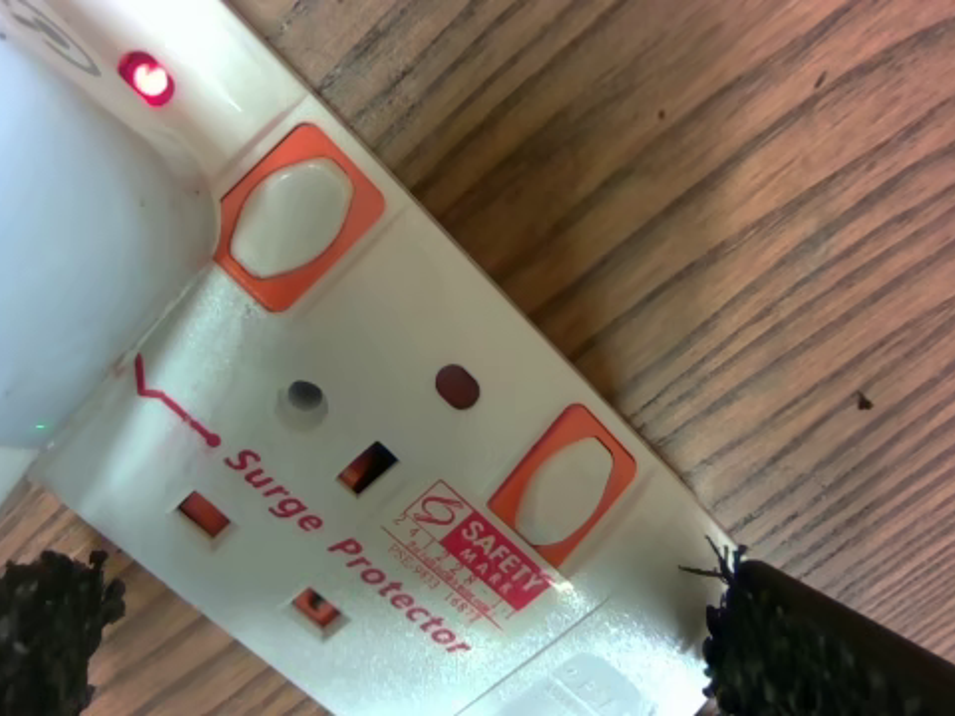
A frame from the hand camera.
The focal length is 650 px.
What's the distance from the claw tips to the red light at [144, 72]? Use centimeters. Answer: Approximately 7.7 cm.
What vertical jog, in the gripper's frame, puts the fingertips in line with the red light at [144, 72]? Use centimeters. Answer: Up by 7.0 cm.
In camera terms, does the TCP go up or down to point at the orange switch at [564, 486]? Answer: Up.
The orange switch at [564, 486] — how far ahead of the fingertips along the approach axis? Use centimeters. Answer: Approximately 0.6 cm.
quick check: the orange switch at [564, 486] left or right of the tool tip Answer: Right.
